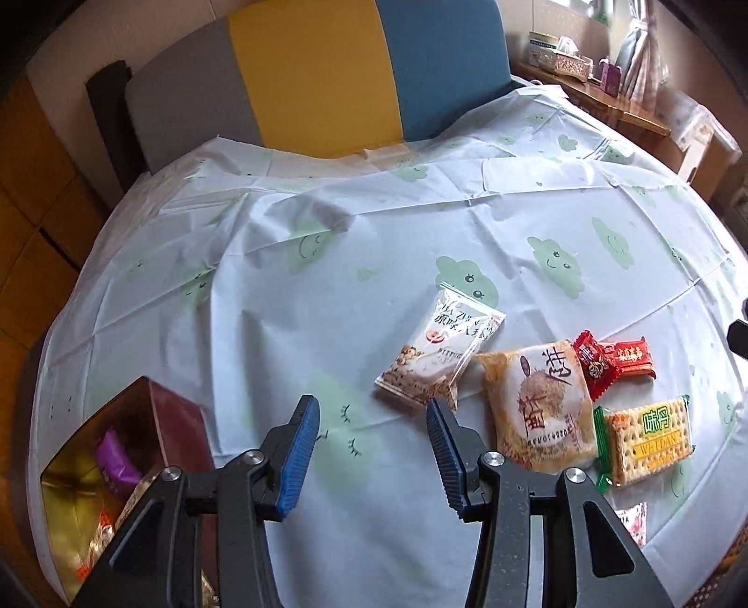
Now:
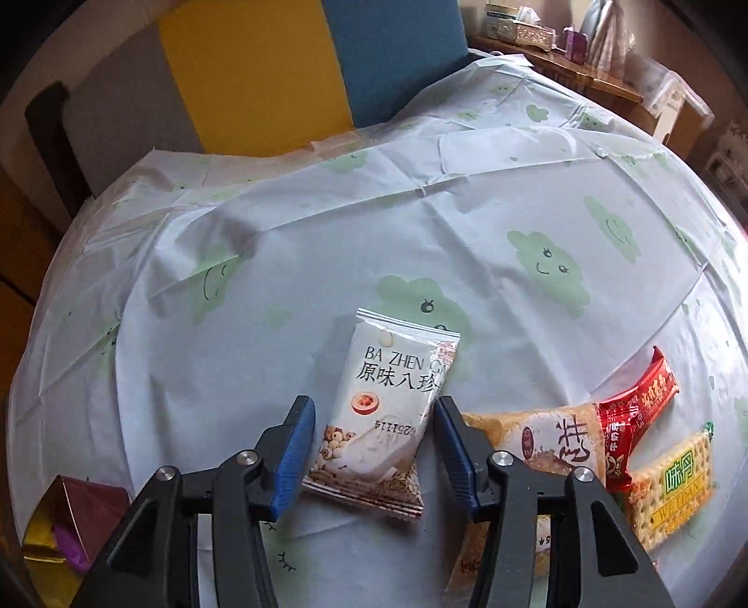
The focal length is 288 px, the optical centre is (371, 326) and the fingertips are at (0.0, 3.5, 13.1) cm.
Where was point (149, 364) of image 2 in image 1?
[244, 302]
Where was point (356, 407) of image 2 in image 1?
[429, 338]
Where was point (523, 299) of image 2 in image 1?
[535, 282]
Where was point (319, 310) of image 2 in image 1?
[394, 272]
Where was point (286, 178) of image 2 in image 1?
[363, 179]
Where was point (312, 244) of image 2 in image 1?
[388, 228]
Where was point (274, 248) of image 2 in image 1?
[360, 227]
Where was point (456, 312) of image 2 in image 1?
[488, 284]
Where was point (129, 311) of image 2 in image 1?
[227, 260]
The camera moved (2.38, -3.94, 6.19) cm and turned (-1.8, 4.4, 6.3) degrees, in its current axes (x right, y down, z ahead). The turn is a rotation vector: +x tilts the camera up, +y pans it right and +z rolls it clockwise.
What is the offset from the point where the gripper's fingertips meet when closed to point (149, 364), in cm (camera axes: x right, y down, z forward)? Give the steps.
Match in image 1: (244, 302)
Lens distortion: too large to triangulate
Depth ≈ 14.6 cm
Right of the camera ≈ -14.5 cm
Down from the camera ≈ 2.5 cm
Offset = (right, down, depth) - fingertips = (-14.5, 2.5, 14.6) - (0.0, 3.5, 13.1) = (-14.5, -1.0, 1.5) cm
Is that point where the fingertips would close? no
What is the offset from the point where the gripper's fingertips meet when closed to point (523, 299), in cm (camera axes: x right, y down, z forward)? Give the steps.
Match in image 1: (535, 282)
Lens distortion: too large to triangulate
Depth ≈ 14.3 cm
Right of the camera ≈ 8.4 cm
Down from the camera ≈ -1.5 cm
Offset = (right, down, depth) - fingertips = (8.4, -1.5, 14.3) - (0.0, 3.5, 13.1) = (8.4, -5.0, 1.2) cm
Is that point where the fingertips would close? no
